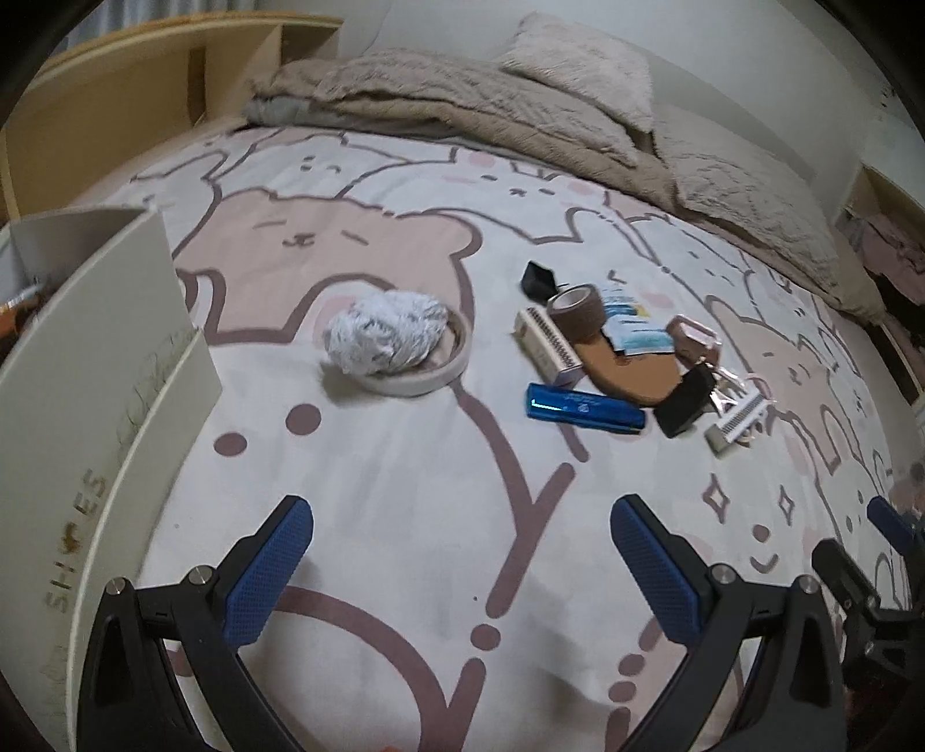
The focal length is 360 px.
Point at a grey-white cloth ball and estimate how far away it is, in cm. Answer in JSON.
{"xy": [384, 332], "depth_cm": 17.6}
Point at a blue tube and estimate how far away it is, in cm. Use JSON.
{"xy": [584, 408], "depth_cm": 20.6}
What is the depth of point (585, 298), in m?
0.232
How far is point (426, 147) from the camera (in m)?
0.494
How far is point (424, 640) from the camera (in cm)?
12.3
